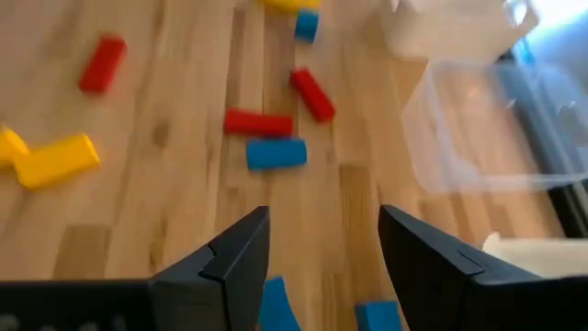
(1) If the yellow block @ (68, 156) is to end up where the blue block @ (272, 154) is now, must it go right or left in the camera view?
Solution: right
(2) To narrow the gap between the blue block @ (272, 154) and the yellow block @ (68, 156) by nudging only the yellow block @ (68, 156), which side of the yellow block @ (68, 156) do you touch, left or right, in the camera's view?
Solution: left
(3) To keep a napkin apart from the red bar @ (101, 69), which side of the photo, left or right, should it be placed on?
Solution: right
